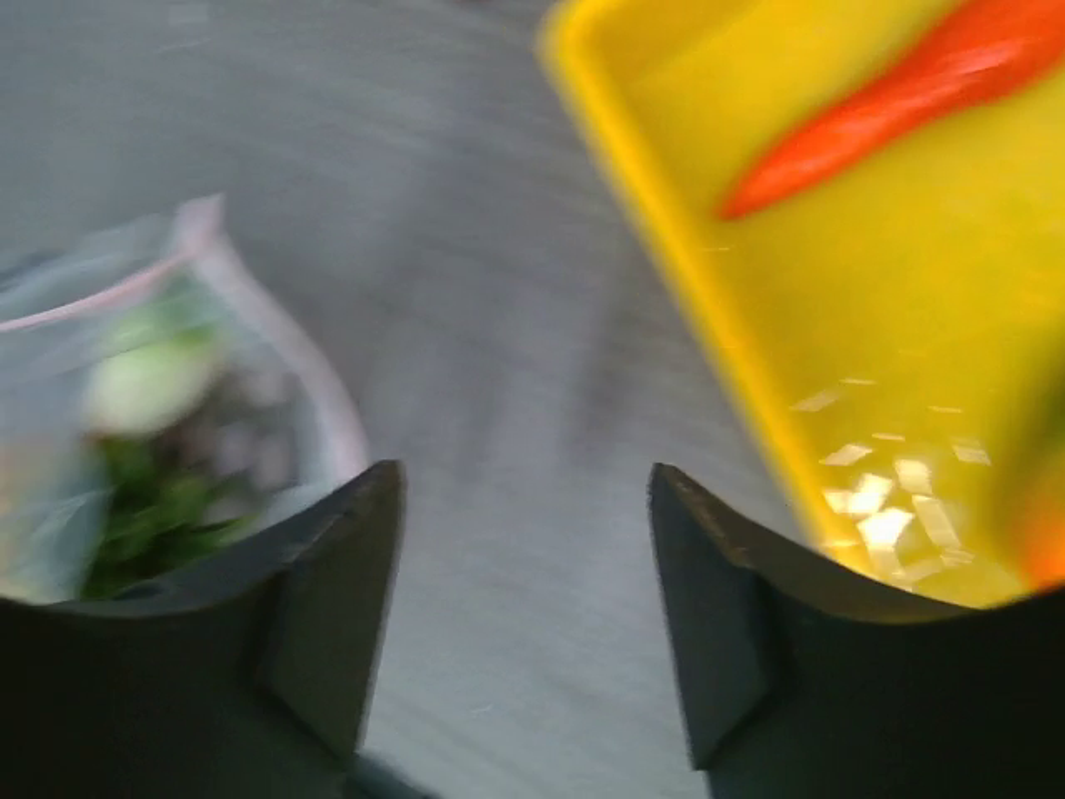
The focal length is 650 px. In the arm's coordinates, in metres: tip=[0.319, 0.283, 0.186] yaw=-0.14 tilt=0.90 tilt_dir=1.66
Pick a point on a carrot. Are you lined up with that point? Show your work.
Carrot: at (992, 45)
Going straight down, the gripper lands at: (624, 434)
Gap right in the picture ≈ 0.140 m
Gap up in the picture ≈ 0.149 m
Picture right, in the arm's axes = (cos(yaw), sin(yaw)) = (cos(-0.14), sin(-0.14)) = (0.990, -0.140)
Picture up, in the arm's axes = (-sin(yaw), cos(yaw)) = (0.140, 0.990)
Move = gap right * picture right + gap up * picture up = 0.140 * (0.990, -0.140) + 0.149 * (0.140, 0.990) = (0.159, 0.128) m
Target = tip + move = (0.319, 0.283) + (0.159, 0.128) = (0.478, 0.411) m
Length of the move = sqrt(0.159^2 + 0.128^2) = 0.204 m
Lined up (within 0.02 m)? 0.204 >= 0.02, so no
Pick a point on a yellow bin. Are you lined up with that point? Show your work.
Yellow bin: at (877, 317)
Going straight down, the gripper lands at: (624, 434)
Gap right in the picture ≈ 0.109 m
Gap up in the picture ≈ 0.053 m
Picture right, in the arm's axes = (cos(yaw), sin(yaw)) = (cos(-0.14), sin(-0.14)) = (0.990, -0.140)
Picture up, in the arm's axes = (-sin(yaw), cos(yaw)) = (0.140, 0.990)
Move = gap right * picture right + gap up * picture up = 0.109 * (0.990, -0.140) + 0.053 * (0.140, 0.990) = (0.115, 0.037) m
Target = tip + move = (0.319, 0.283) + (0.115, 0.037) = (0.434, 0.320) m
Length of the move = sqrt(0.115^2 + 0.037^2) = 0.121 m
Lined up (within 0.02 m)? 0.121 >= 0.02, so no
